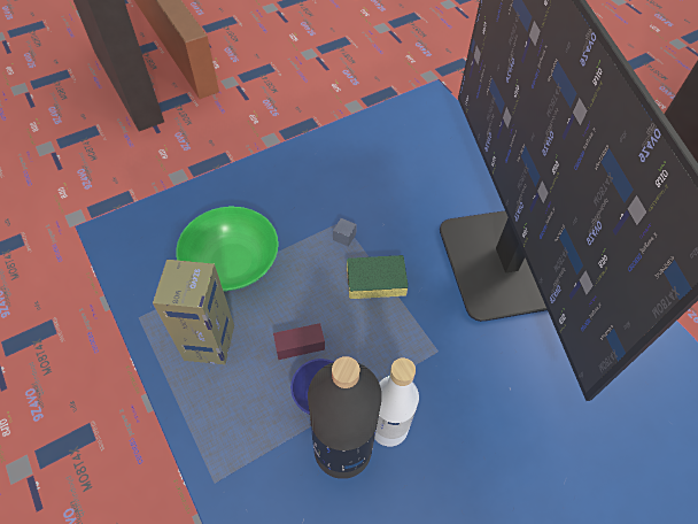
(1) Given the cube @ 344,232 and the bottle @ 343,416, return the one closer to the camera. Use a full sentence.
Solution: From the camera's viewpoint, the closer of the cube @ 344,232 and the bottle @ 343,416 is the bottle.
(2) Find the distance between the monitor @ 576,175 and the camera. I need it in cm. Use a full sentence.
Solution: The z-distance from the camera to the monitor @ 576,175 is 73.9 centimeters.
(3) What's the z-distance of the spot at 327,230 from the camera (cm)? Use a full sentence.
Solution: The z-distance from the camera to the spot at 327,230 is 110.8 centimeters.
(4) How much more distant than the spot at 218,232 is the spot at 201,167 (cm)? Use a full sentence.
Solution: The difference in camera distance, the spot at 201,167 minus the spot at 218,232, is 123.5 centimeters.
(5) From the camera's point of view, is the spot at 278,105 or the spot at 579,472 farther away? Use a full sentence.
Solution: Comparing the spot at 278,105 and the spot at 579,472, the more distant object is the spot at 278,105.
